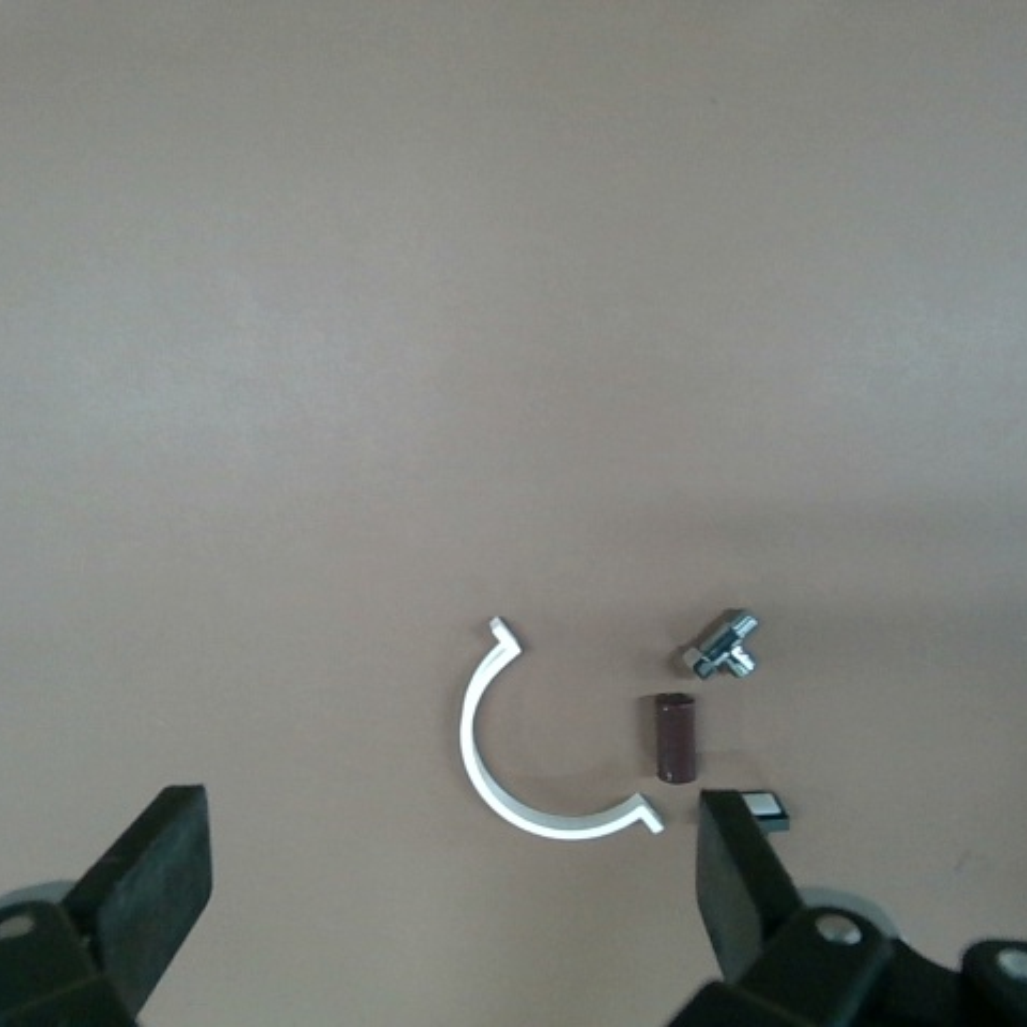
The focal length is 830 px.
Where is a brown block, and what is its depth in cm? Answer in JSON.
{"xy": [672, 732], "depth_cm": 60.4}
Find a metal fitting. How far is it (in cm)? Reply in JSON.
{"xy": [724, 645], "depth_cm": 60.3}
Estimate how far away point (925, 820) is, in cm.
63.9
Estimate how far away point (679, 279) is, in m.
0.596
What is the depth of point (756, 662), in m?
0.625
